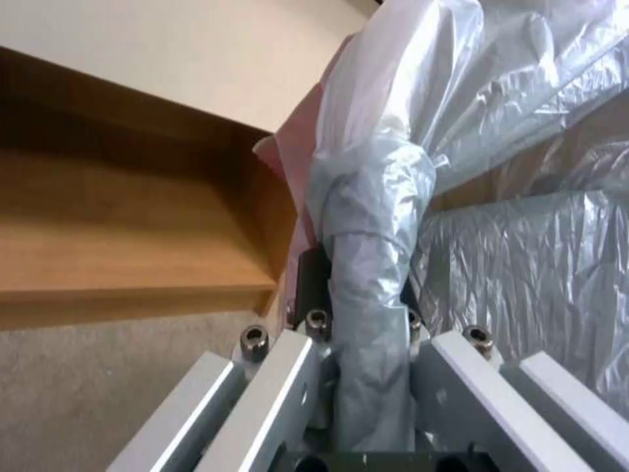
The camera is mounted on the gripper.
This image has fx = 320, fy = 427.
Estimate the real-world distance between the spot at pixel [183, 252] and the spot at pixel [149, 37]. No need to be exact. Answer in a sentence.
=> The spot at pixel [149, 37] lies at a distance from the spot at pixel [183, 252] of about 283 mm.
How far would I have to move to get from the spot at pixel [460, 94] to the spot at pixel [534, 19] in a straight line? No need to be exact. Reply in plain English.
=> Straight-line distance, the spot at pixel [460, 94] to the spot at pixel [534, 19]: 39 mm.
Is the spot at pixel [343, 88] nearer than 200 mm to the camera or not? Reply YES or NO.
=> YES
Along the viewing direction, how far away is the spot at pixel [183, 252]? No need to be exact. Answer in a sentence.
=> Relative to the camera, the spot at pixel [183, 252] sits at a depth of 506 mm.
